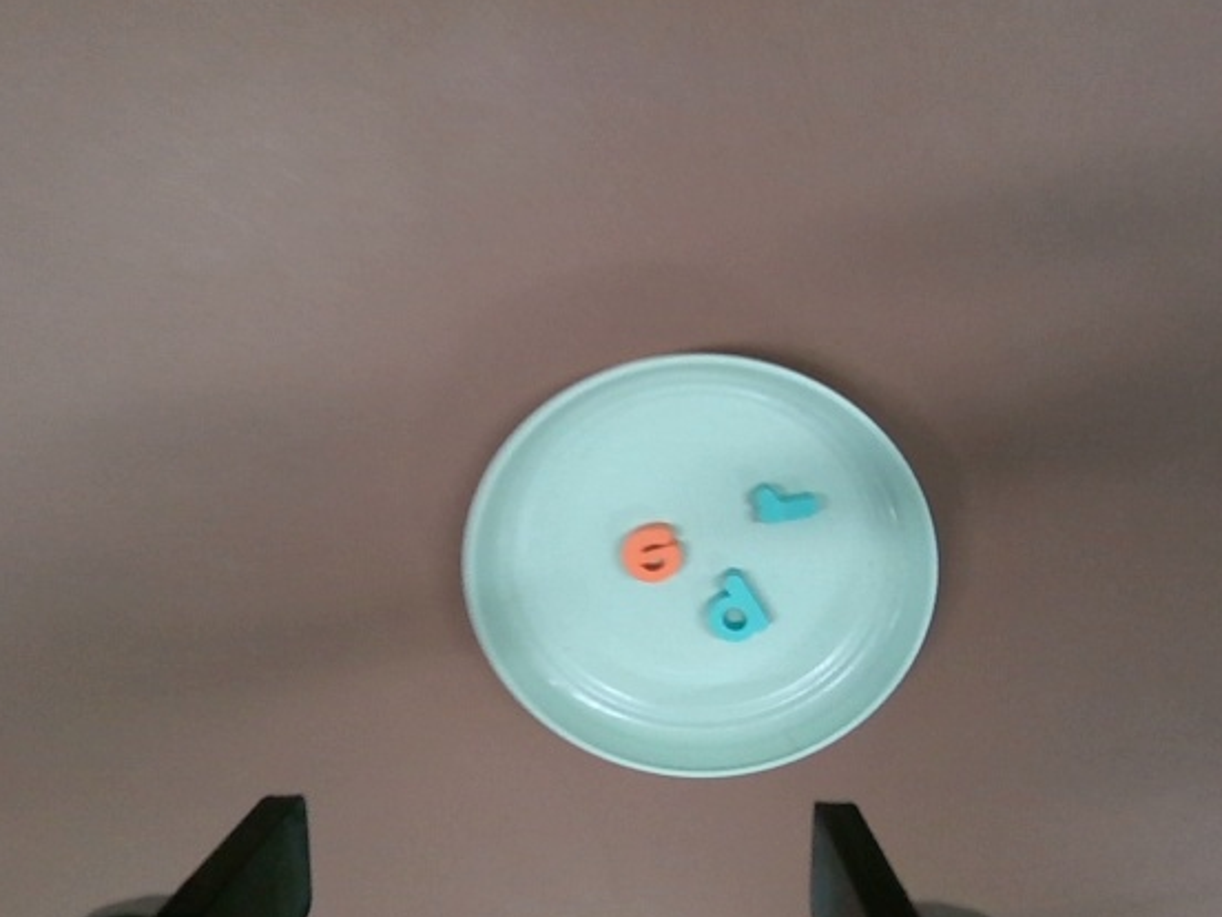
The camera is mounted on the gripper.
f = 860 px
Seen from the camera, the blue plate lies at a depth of 379 mm.
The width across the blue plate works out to 198 mm.
